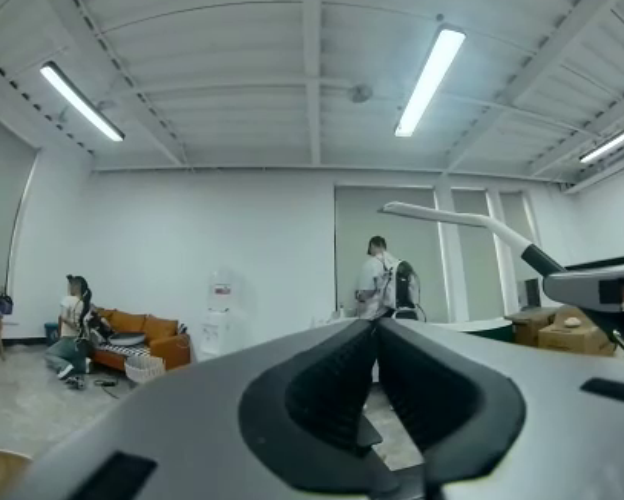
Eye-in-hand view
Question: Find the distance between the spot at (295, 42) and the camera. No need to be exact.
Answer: roughly 134 cm

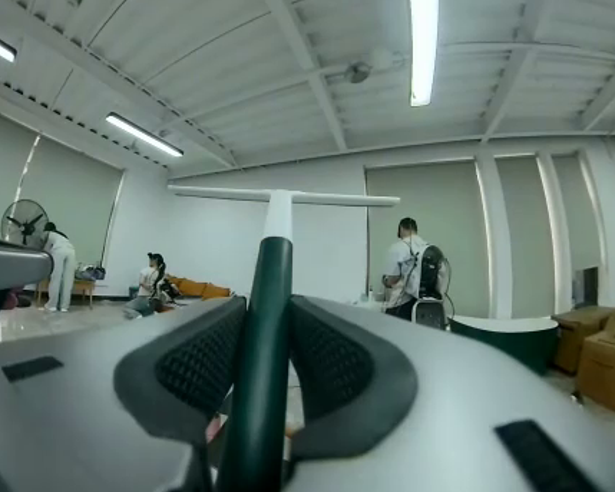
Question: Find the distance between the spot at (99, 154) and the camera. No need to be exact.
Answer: roughly 259 cm

